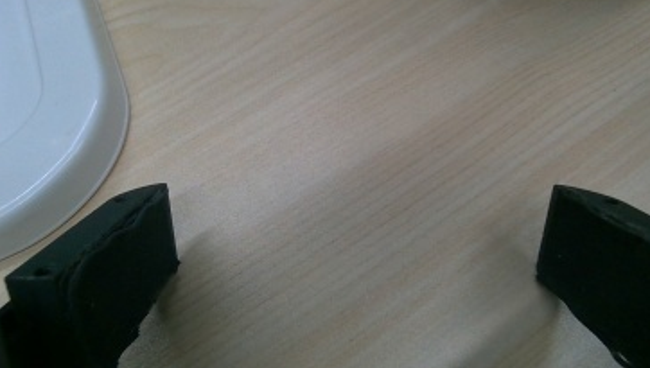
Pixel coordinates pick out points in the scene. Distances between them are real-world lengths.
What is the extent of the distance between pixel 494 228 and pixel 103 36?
0.135 meters

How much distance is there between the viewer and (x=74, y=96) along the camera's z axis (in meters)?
0.107

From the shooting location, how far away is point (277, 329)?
0.093 meters

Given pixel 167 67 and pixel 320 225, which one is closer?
pixel 320 225

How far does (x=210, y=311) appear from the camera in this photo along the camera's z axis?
9.5cm

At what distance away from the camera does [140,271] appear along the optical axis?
7.3 cm

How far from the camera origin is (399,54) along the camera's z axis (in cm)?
13.1

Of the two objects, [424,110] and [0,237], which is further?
[424,110]

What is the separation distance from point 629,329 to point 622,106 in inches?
3.28

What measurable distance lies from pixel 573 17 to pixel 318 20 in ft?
0.300

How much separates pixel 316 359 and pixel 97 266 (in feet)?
0.174

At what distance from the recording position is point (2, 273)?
9.7cm

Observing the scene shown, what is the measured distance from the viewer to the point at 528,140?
0.116 metres

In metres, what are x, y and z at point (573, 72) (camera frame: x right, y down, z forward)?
(0.082, -0.037, 0.128)

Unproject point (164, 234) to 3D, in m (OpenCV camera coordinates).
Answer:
(-0.034, 0.011, 0.081)

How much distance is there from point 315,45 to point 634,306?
110 millimetres

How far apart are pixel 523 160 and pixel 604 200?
0.039 m

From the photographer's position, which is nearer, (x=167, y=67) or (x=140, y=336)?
(x=140, y=336)

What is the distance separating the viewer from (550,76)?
0.127m

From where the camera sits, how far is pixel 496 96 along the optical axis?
12.3 cm

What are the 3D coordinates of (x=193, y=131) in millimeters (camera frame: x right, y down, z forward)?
(-40, -16, 117)
